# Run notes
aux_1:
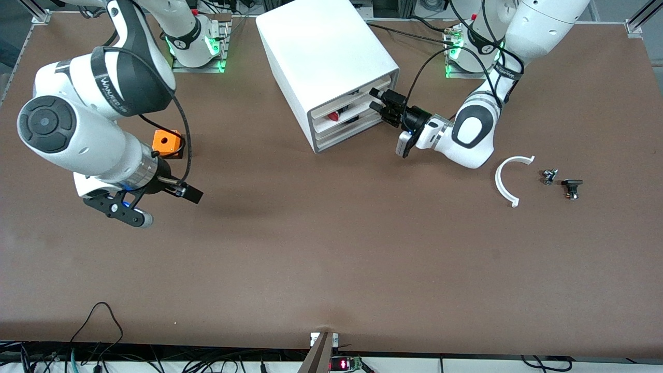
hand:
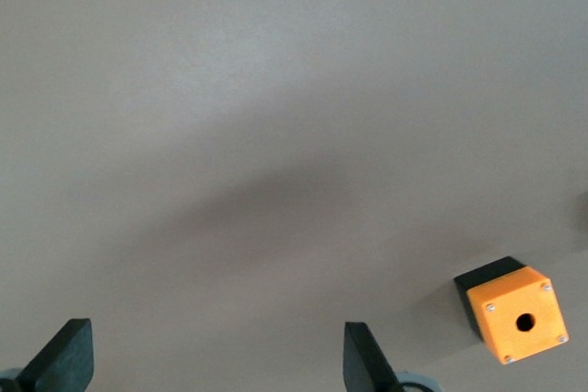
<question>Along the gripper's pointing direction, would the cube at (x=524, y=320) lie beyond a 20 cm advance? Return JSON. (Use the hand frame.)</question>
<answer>{"estimate": true}</answer>
